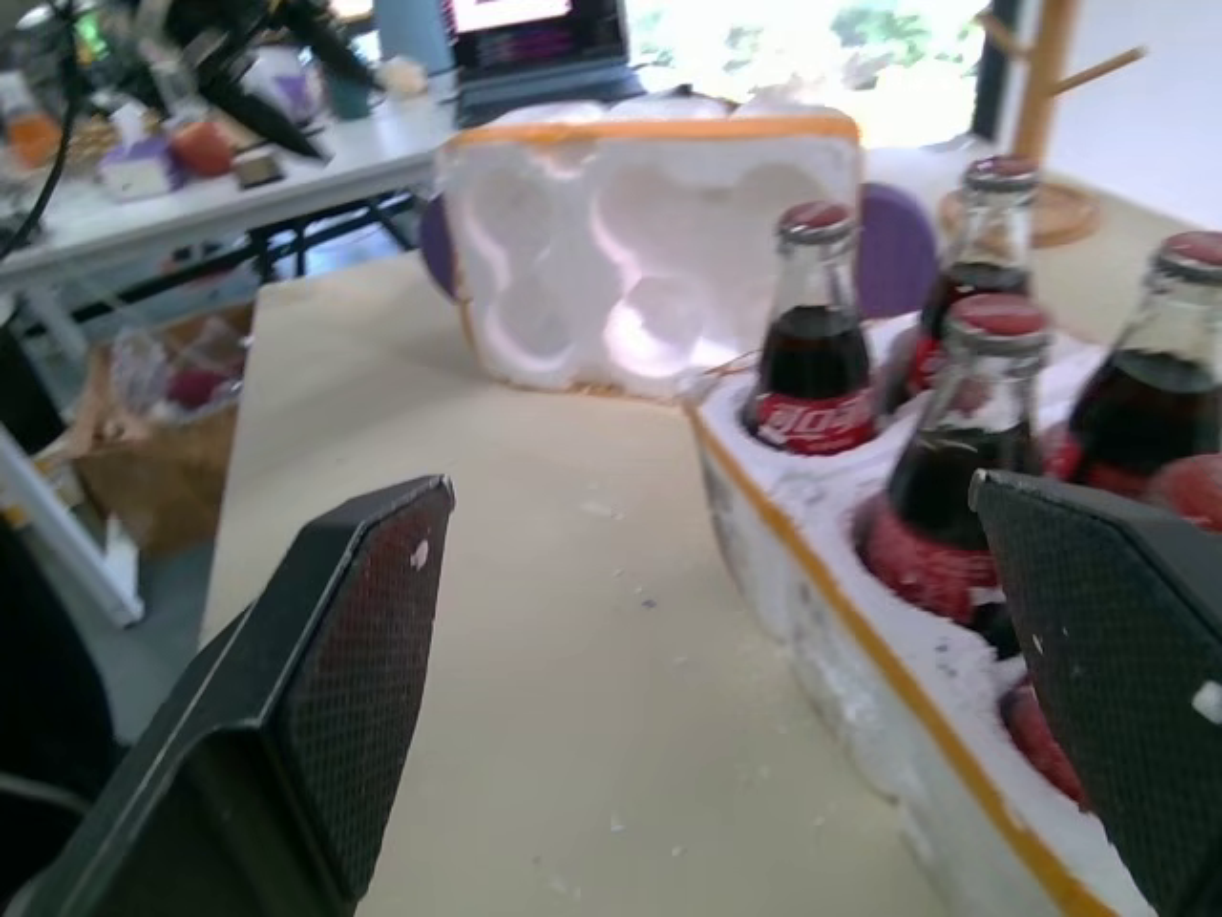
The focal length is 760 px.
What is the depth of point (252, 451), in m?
0.53
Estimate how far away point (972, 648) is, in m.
0.23
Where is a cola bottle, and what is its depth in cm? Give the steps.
Position in the image: (808, 405)
Edge pixels: (790, 208), (811, 454)
Apparent size = √((811 − 790)² + (454 − 208)²) = 247 px
Physical size ≈ 9.8 cm
Distance = focal length × physical size / apparent size = 760 × 9.8 / 247 = 30.2 cm
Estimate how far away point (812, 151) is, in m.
0.39
